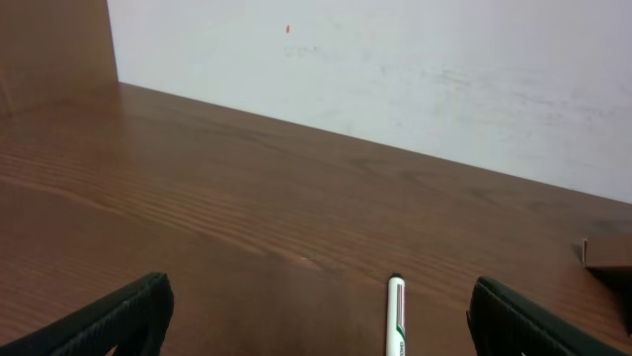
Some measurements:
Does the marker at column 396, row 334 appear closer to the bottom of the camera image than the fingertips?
Yes.
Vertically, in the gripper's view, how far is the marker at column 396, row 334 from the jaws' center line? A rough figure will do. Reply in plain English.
155mm down relative to the gripper axis.
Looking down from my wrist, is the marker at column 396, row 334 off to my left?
No.
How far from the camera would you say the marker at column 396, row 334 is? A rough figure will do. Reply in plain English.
The camera is 258mm from the marker at column 396, row 334.
